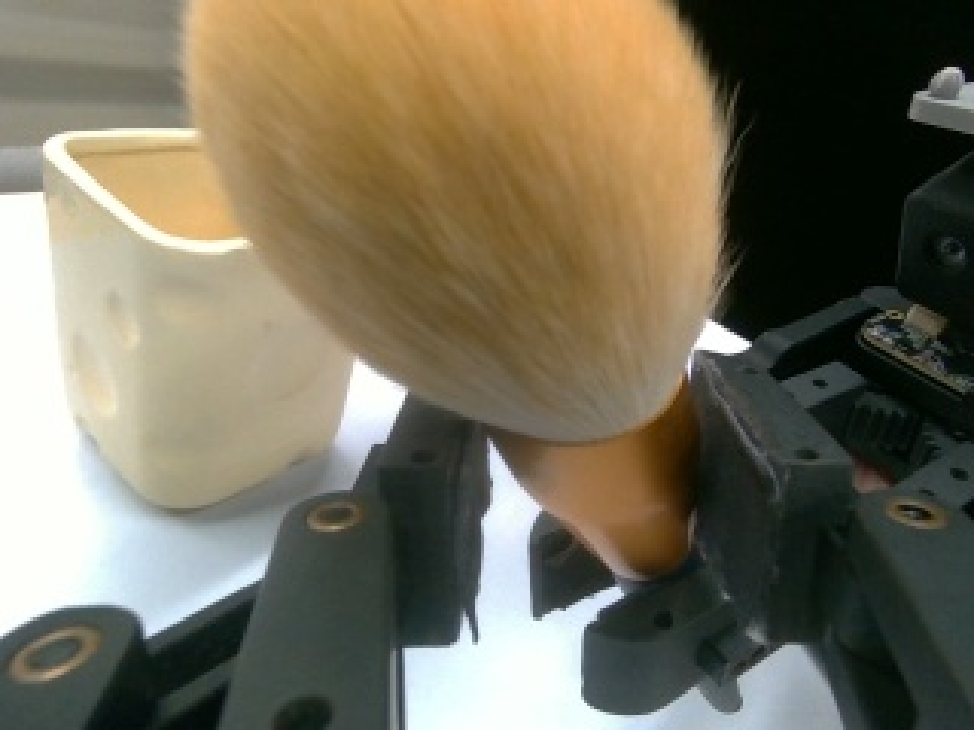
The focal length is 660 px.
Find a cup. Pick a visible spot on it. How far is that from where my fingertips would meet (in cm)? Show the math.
Where the fingertips would meet: at (580, 409), depth ≈ 11.4 cm
Cup: at (181, 366), depth ≈ 19.3 cm
Forward = object depth - fingertip depth = 19.3 - 11.4 = 7.9 cm
Right of the fingertips ≈ -11.0 cm
Down from the fingertips ≈ -0.7 cm
Straight-line distance = sqrt(forward^2 + right^2 + down^2) = sqrt(7.9^2 + (-11.0)^2 + (-0.7)^2) = 13.6 cm
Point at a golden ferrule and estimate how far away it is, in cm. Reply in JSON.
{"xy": [610, 488], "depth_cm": 10.1}
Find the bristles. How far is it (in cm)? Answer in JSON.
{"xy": [488, 196], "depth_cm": 5.3}
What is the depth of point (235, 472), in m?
0.23
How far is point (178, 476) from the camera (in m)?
0.22
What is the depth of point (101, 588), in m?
0.20
